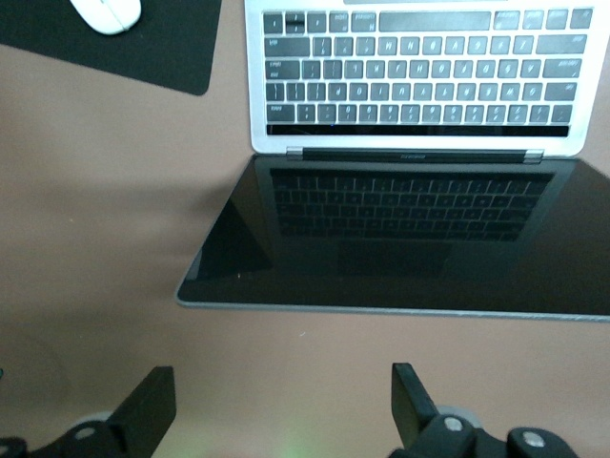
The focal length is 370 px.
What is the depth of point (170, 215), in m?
0.385
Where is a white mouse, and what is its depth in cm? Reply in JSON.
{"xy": [107, 16], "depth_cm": 31.7}
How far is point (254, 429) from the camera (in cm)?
46.5
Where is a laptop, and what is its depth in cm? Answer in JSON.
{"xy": [417, 128], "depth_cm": 33.6}
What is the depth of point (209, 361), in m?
0.438
